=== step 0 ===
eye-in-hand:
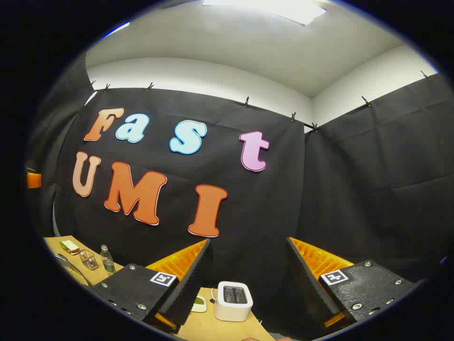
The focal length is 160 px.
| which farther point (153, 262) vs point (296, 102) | point (296, 102) |
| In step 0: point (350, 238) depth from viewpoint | 47.3 cm |
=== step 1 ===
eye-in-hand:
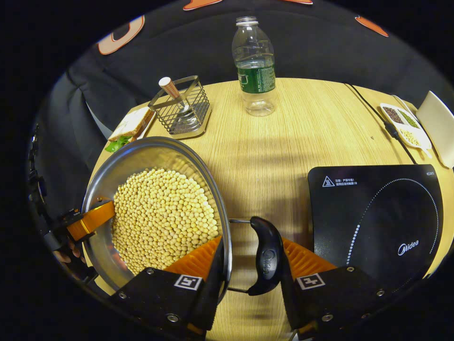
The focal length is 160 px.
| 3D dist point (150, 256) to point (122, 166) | 16.1 cm |
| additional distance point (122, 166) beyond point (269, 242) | 10.5 cm |
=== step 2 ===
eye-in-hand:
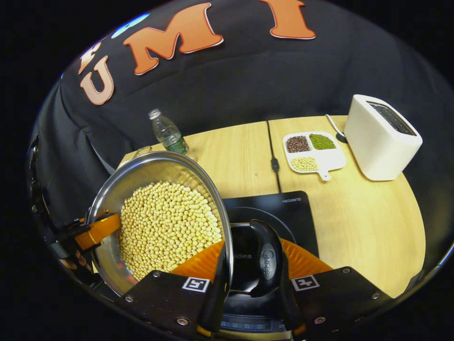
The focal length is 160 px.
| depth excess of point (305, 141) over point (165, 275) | 32.7 cm |
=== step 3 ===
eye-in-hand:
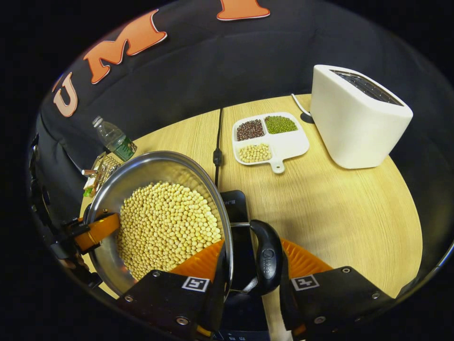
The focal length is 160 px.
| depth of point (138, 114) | 52.9 cm |
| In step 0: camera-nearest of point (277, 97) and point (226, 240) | point (226, 240) |
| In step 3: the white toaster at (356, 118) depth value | 14.0 cm |
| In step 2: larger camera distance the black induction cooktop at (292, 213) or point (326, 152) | point (326, 152) |
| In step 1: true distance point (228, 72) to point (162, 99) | 26.4 cm |
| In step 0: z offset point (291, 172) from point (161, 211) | 15.5 cm |
